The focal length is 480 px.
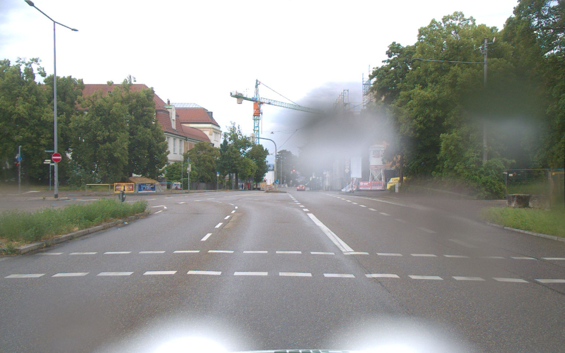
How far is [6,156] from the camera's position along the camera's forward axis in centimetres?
4804

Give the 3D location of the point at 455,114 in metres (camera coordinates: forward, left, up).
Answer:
(36.88, -13.04, 4.39)

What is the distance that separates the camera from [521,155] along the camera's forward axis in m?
46.0

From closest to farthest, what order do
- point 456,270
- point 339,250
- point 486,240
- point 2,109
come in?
point 456,270 → point 339,250 → point 486,240 → point 2,109

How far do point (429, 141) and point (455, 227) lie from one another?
24632 mm

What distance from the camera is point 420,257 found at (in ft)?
30.8

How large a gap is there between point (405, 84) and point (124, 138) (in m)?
28.8

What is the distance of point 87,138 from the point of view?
48377 mm

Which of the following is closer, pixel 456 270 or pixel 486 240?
pixel 456 270

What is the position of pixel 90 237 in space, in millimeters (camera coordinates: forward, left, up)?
(12378, 5130, -1577)

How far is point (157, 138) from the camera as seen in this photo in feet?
207

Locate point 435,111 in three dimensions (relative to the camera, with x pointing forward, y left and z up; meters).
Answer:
(37.74, -11.76, 4.68)

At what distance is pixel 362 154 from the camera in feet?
252

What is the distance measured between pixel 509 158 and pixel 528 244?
3194 centimetres

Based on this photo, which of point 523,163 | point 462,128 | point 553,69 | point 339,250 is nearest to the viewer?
point 339,250

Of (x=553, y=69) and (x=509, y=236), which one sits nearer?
(x=509, y=236)

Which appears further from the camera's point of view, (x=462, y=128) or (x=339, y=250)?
(x=462, y=128)

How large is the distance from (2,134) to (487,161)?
47776 mm

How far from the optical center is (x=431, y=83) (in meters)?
40.0

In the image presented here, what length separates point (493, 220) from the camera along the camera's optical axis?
1712cm

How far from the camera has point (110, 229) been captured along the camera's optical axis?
46.7ft

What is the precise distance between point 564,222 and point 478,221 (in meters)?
4.27

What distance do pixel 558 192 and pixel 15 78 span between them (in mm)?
49180
